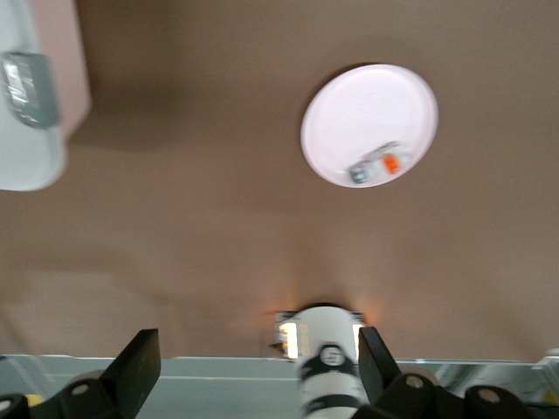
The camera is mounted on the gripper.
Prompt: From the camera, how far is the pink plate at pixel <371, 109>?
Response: 47.0 centimeters

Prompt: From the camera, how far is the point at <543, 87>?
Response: 45.9 centimeters

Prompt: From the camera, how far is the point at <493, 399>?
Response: 9.3 centimeters

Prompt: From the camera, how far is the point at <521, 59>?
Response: 43.6 centimeters

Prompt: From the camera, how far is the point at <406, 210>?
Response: 58.3 centimeters

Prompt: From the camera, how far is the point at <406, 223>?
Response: 60.1 centimeters

